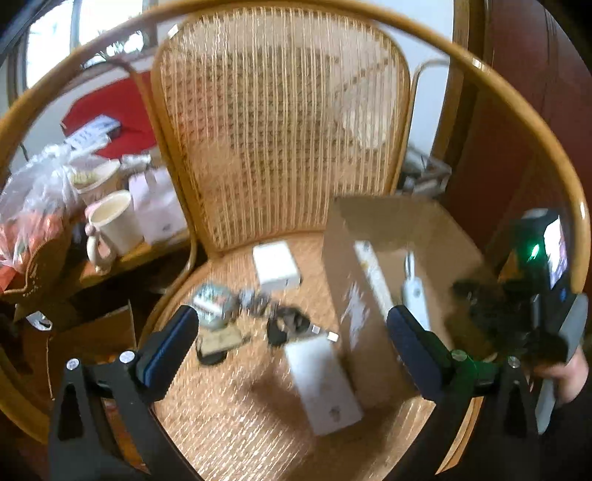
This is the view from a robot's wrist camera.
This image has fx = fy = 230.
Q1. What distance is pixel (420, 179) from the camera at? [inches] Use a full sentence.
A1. Measured from the camera, pixel (420, 179) is 24.0in away.

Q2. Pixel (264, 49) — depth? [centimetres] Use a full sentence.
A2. The camera is separated from pixel (264, 49) by 22.5cm.

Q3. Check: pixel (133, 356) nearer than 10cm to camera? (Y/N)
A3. Y.

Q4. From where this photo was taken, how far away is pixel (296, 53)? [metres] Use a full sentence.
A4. Measured from the camera, pixel (296, 53) is 0.237m away.

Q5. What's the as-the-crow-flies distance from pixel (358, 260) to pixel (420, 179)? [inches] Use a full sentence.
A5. The direct distance between pixel (358, 260) and pixel (420, 179) works out to 22.3in.

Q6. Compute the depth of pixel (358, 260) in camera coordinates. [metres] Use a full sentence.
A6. The estimated depth of pixel (358, 260) from the camera is 0.204m.

